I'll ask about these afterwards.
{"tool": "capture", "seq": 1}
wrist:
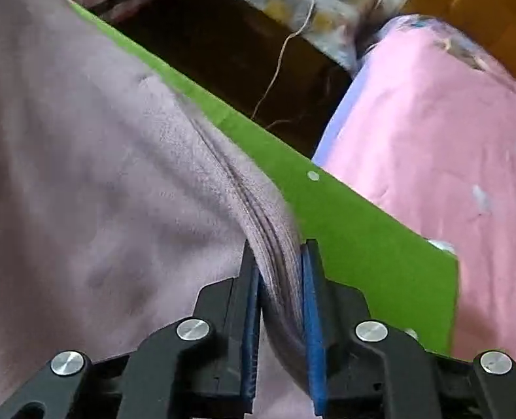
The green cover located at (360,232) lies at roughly 328 millimeters from the camera.
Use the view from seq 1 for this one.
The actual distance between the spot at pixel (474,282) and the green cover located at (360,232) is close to 265 millimeters.
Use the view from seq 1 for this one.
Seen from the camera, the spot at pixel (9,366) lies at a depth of 139 millimeters.
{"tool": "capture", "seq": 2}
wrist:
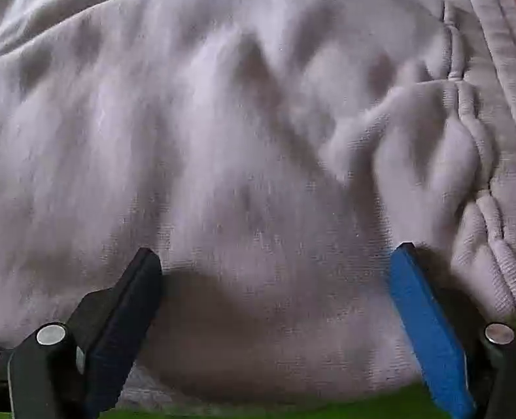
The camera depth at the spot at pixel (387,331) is 110 millimeters.
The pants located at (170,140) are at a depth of 145 millimeters.
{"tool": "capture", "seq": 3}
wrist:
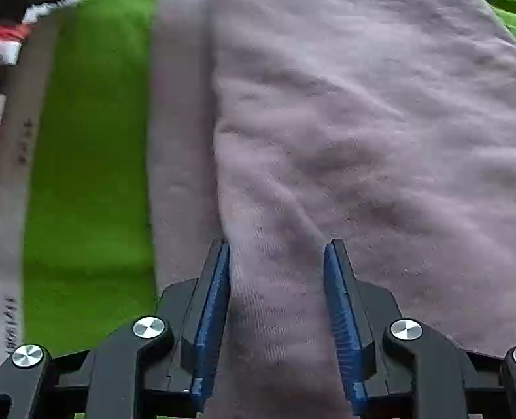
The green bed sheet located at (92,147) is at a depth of 169 millimeters.
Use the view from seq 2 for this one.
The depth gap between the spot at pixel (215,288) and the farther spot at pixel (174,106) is 34 millimeters.
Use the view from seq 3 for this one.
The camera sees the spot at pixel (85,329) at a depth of 136 millimeters.
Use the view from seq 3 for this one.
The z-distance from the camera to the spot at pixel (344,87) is 175 millimeters.
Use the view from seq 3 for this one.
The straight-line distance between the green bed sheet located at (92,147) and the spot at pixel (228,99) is 65 millimeters.
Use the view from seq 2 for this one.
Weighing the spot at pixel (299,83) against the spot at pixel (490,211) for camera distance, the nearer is the spot at pixel (490,211).
